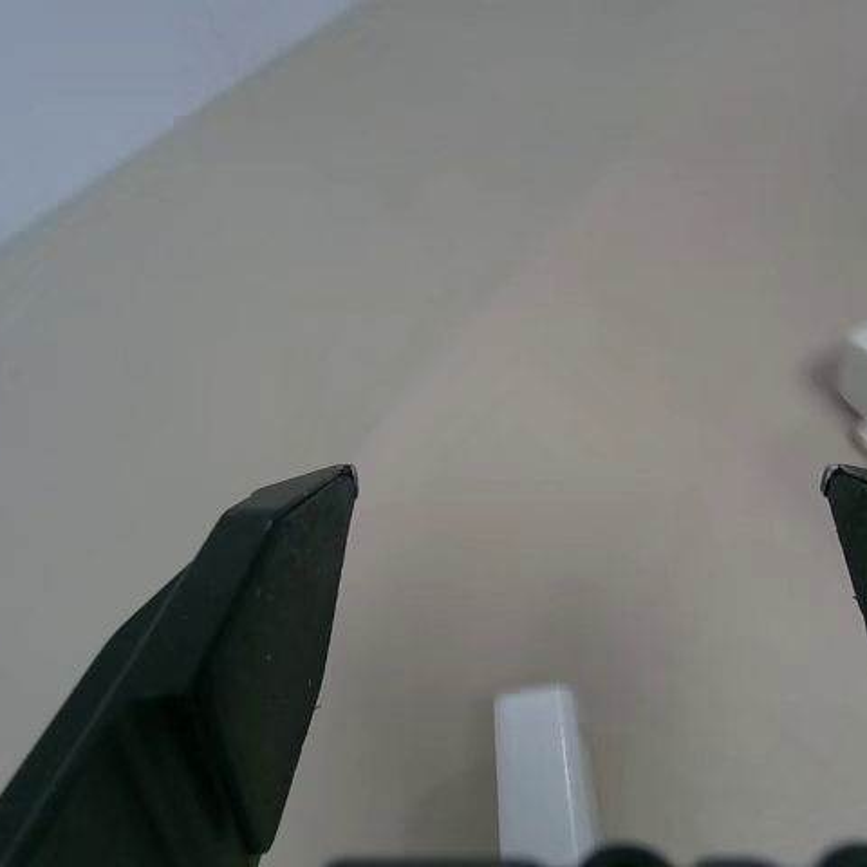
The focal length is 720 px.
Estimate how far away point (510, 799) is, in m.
0.192
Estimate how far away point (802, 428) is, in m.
0.275
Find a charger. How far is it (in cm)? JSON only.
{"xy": [546, 768], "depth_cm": 19.0}
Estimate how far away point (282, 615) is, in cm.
7.3
